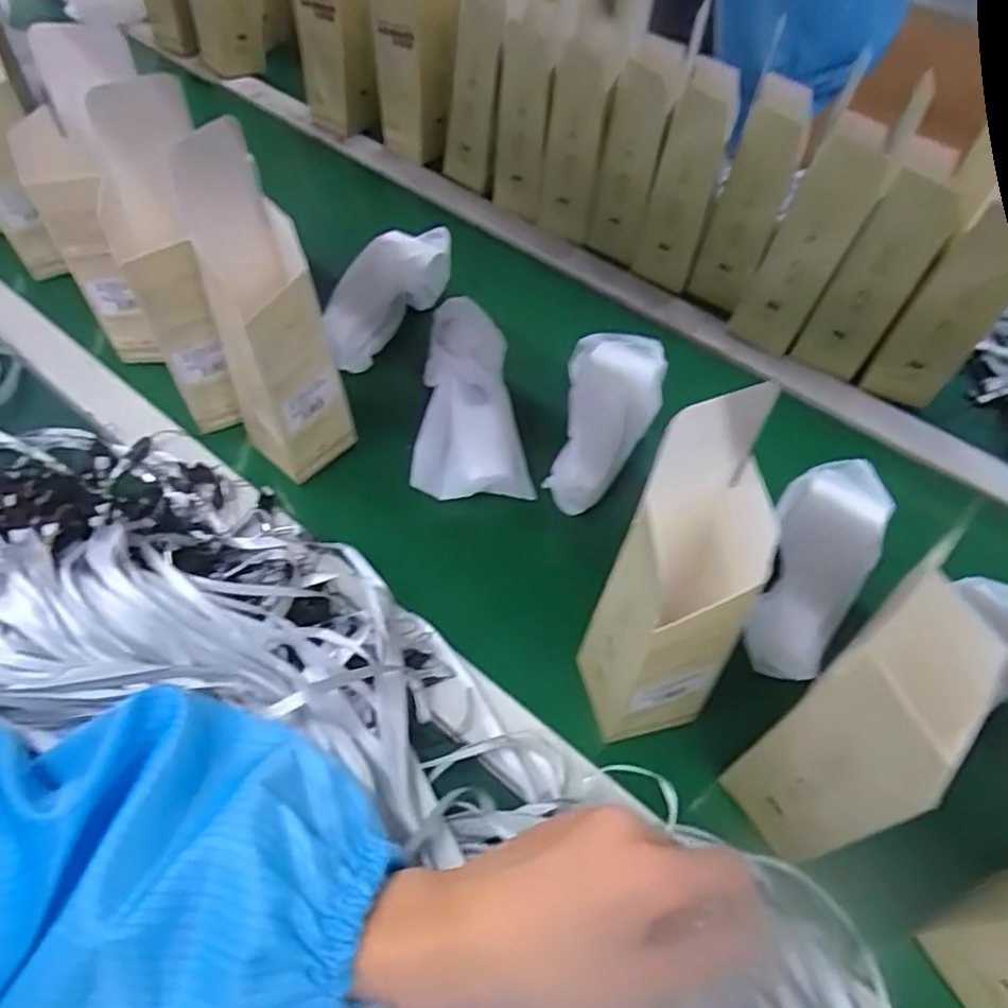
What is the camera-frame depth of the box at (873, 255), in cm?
61.0
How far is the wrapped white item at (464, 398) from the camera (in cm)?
55.6
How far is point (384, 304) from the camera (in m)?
0.61
